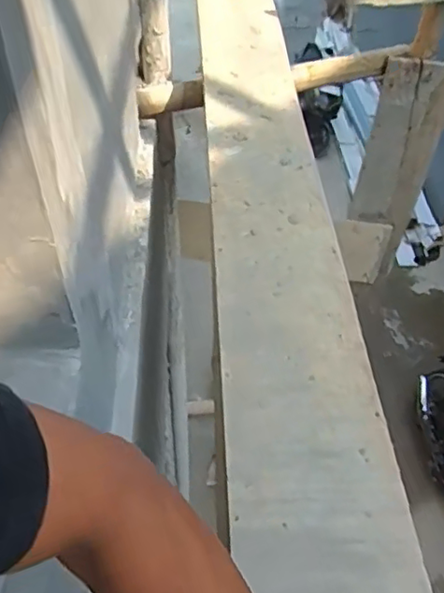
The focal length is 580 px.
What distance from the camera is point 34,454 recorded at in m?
0.248

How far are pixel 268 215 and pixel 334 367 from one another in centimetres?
27.0

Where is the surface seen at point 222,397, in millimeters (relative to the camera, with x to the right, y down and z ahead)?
(1, 106, 615)

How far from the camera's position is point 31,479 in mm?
241

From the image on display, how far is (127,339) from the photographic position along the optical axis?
2.900 ft

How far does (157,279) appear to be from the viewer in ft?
5.050

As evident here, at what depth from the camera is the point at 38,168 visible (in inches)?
16.67

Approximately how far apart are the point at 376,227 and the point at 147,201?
0.891 meters

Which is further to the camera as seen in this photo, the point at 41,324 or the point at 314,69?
the point at 314,69

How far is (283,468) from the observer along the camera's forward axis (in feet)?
1.836

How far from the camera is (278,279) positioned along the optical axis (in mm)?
740

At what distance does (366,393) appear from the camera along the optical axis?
2.037ft

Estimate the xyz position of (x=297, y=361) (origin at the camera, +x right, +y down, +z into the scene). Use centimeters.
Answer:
(8.6, 7.4, 65.2)

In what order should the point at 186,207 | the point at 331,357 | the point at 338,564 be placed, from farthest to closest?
the point at 186,207 → the point at 331,357 → the point at 338,564

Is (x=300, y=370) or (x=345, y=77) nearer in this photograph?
(x=300, y=370)

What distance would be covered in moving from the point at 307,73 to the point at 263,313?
85.8 centimetres

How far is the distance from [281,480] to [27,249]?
0.310 metres

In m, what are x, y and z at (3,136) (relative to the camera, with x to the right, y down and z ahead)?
(-0.143, -0.105, 0.392)

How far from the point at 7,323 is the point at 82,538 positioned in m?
0.310

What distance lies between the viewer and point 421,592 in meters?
0.485

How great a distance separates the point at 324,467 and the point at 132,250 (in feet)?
1.774

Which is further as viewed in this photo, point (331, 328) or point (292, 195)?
point (292, 195)

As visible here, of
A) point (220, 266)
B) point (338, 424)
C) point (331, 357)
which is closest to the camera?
point (338, 424)
